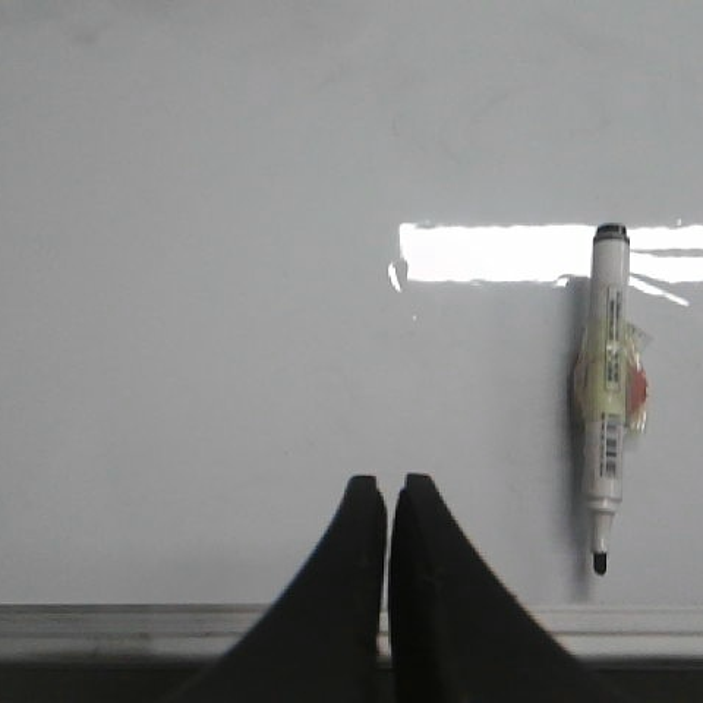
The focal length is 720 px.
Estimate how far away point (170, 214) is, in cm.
33.2
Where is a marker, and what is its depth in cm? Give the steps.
Pixel: (604, 365)
Opposite edges: (600, 573), (604, 224)
Apparent size = √((604 - 600)² + (573 - 224)²) = 349 px
Actual size ≈ 14.0 cm
Depth = focal length × actual size / apparent size = 720 × 14.0 / 349 = 28.9 cm
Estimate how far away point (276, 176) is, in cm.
34.2
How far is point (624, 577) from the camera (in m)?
0.283
